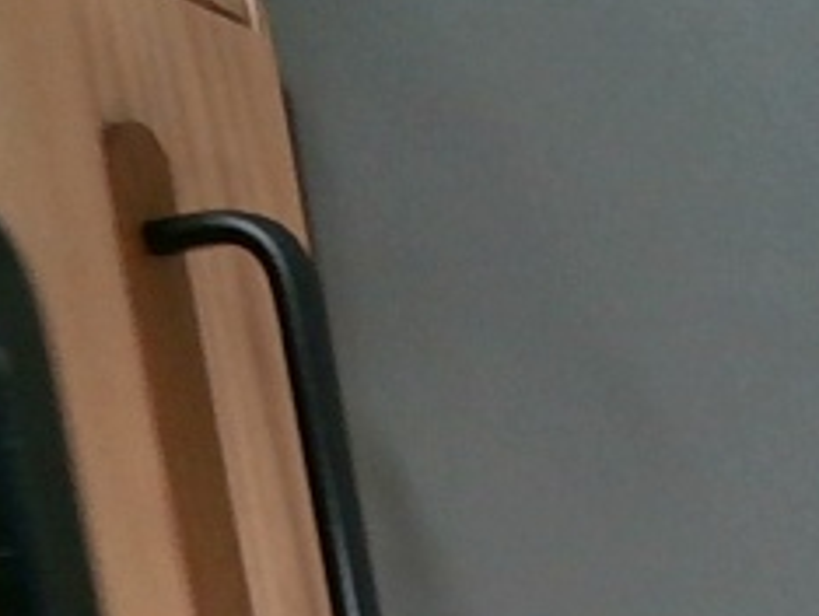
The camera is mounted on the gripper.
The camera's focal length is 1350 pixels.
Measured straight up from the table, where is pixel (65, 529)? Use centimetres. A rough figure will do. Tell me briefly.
Relative to the table, the height of pixel (65, 529) is 28 cm.
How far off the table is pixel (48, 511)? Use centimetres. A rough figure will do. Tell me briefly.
Pixel (48, 511) is 28 cm above the table.
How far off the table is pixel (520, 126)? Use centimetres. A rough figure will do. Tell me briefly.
Measured up from the table, pixel (520, 126) is at 0 cm.
